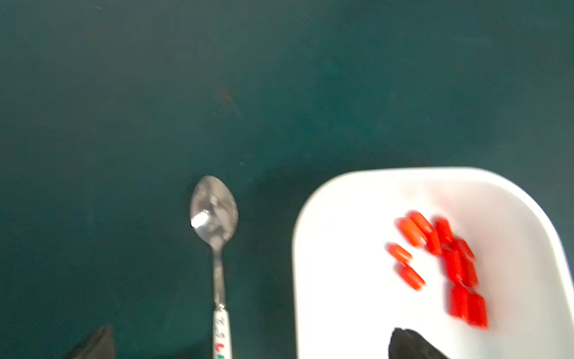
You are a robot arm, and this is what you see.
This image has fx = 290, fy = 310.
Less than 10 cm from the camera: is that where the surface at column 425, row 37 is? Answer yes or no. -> No.
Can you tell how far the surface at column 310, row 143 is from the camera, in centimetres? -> Around 26 cm.
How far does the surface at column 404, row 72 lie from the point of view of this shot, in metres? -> Around 0.29 m.
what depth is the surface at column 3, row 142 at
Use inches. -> Around 9 in.
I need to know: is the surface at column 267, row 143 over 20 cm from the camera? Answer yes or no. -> Yes.
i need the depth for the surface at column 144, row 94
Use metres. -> Around 0.26 m.
